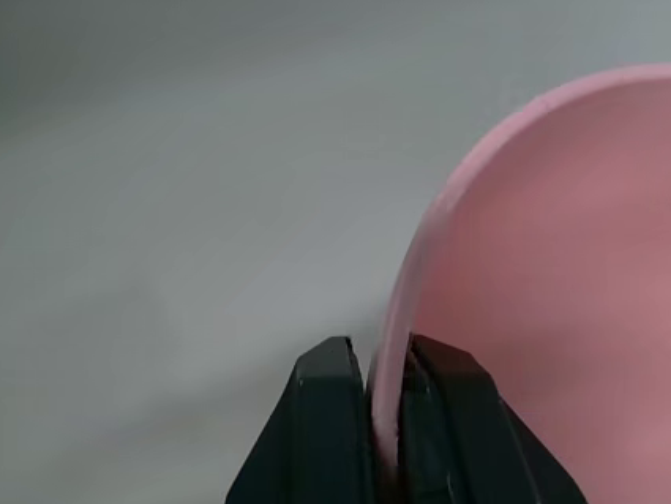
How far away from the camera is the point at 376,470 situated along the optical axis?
2.76 inches

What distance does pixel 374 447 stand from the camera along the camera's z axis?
71mm

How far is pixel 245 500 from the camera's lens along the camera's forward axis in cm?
6.2

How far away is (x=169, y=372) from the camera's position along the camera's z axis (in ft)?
0.56

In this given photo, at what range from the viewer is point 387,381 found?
0.244 feet

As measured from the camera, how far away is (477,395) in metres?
0.07

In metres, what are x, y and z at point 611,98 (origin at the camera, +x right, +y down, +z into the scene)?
(0.040, -0.022, 0.093)

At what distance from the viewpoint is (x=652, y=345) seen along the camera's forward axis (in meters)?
0.14

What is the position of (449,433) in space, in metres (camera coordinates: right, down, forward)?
(0.012, 0.020, 0.068)

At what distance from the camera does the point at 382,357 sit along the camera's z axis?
76 mm

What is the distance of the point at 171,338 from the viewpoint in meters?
0.18

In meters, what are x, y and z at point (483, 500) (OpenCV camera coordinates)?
(0.015, 0.025, 0.061)
